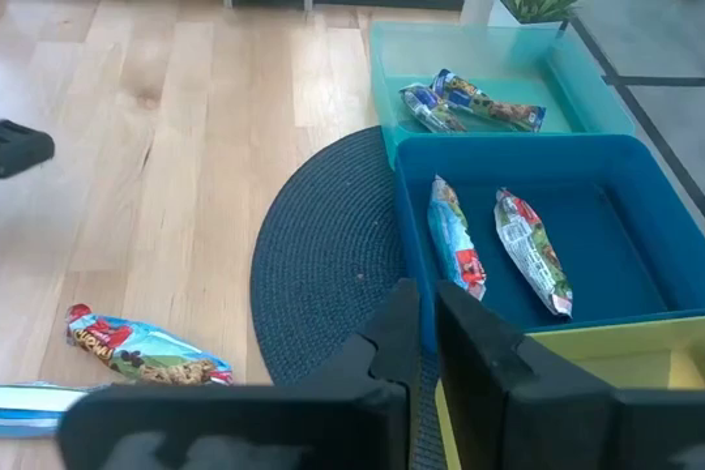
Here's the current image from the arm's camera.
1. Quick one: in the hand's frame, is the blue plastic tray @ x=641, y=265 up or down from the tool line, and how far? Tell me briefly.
Shift 127mm down.
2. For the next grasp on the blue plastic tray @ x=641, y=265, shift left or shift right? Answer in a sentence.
The lateral correction needed for the blue plastic tray @ x=641, y=265 is to the right.
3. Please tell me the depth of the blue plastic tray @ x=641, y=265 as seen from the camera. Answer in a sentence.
Looking through the camera, the blue plastic tray @ x=641, y=265 is about 428mm away.
